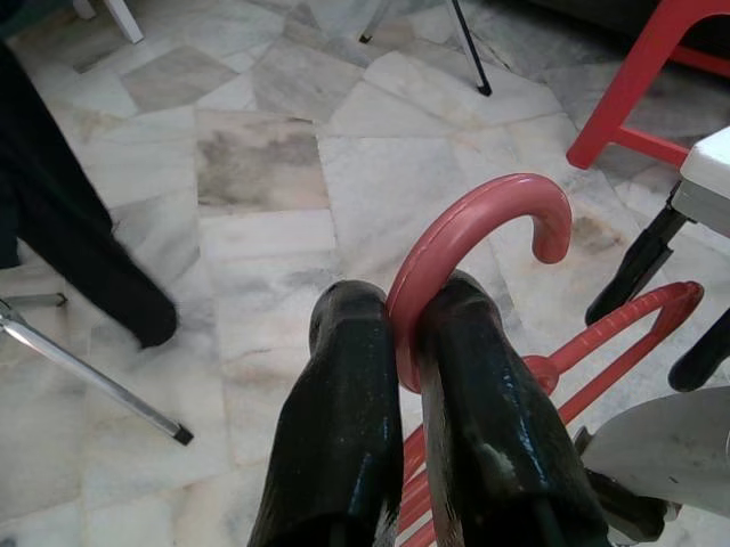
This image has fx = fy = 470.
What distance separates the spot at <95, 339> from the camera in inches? Around 36.5 inches.
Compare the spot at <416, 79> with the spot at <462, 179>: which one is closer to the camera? The spot at <462, 179>.
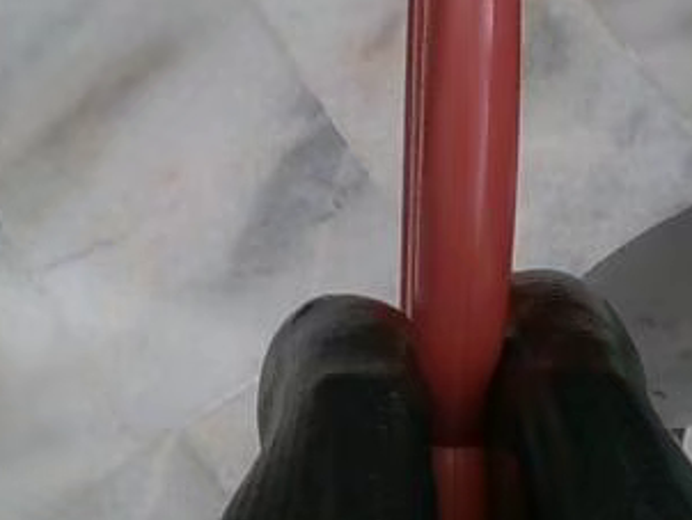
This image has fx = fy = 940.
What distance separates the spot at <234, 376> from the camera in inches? Around 31.8 inches.
